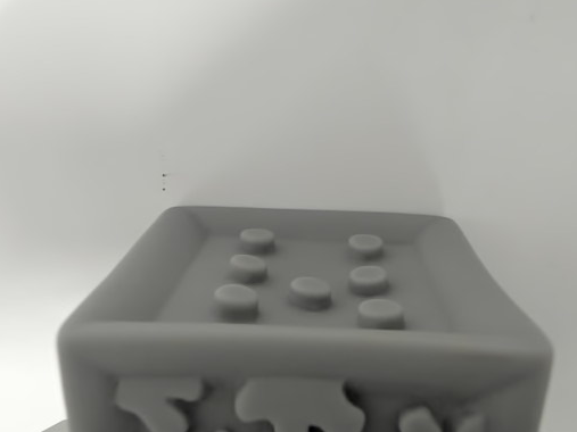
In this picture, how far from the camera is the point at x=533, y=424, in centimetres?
Approximately 7.0 cm.
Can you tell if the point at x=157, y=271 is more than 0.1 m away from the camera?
No.
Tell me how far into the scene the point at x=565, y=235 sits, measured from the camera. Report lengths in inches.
Approximately 4.4 in.
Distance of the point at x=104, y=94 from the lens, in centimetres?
Approximately 10.7 cm.
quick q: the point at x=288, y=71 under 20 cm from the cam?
Yes.
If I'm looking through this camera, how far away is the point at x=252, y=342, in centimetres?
Approximately 6.7 cm.
